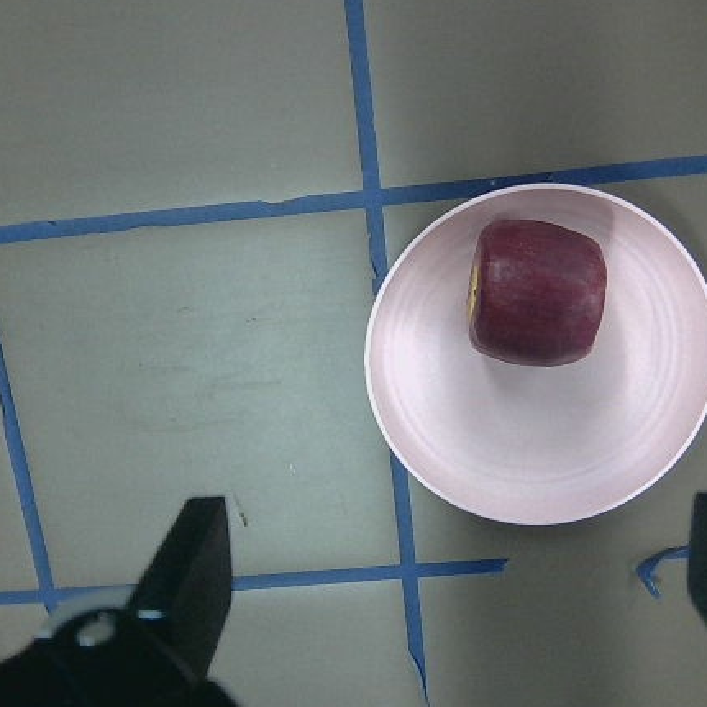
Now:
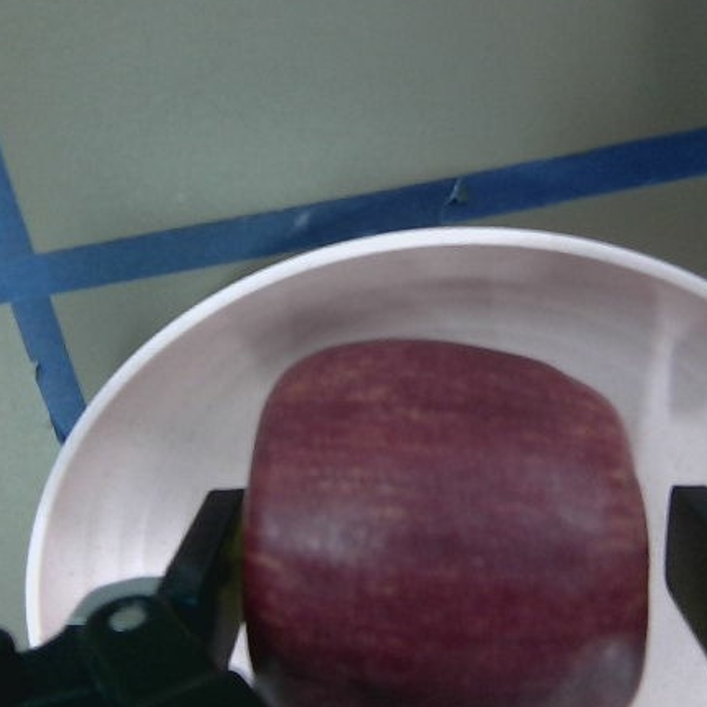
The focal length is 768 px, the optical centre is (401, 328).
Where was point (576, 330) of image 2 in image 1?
[589, 229]
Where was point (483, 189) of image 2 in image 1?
[556, 175]
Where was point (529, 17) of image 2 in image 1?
[578, 114]
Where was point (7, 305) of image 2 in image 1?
[363, 209]
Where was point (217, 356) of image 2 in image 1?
[455, 228]
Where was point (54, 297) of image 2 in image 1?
[384, 207]
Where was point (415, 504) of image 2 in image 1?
[541, 257]
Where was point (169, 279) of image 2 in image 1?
[431, 202]
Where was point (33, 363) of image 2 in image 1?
[369, 233]
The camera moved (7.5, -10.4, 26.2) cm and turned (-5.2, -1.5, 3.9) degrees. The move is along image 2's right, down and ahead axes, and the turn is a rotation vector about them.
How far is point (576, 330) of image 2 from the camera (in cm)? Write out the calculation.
Match in image 1: (589, 229)
Lens distortion: small
Corrected for the turn = (589, 229) rotated by (5.2, 1.5, -3.9) degrees = (604, 143)
Shift in y = 143 − 330 = -187 px
Pixels from centre = 143 − 328 = -185 px
Depth = (focal length × move down − pixels from centre × move ahead) ÷ shift = (768 × (-10.4) − (-185) × 26.2) ÷ (-187) = (-7987.2 − (-4847)) ÷ (-187) = -3140.2 ÷ (-187) = 16.8 cm
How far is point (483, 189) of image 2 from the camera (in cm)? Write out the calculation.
Match in image 1: (556, 175)
Lens distortion: small
Corrected for the turn = (556, 175) rotated by (5.2, 1.5, -3.9) degrees = (567, 89)
Shift in y = 89 − 189 = -100 px
Pixels from centre = 89 − 328 = -239 px
Depth = (focal length × move down − pixels from centre × move ahead) ÷ shift = (768 × (-10.4) − (-239) × 26.2) ÷ (-100) = (-7987.2 − (-6261.8)) ÷ (-100) = -1725.4 ÷ (-100) = 17.3 cm
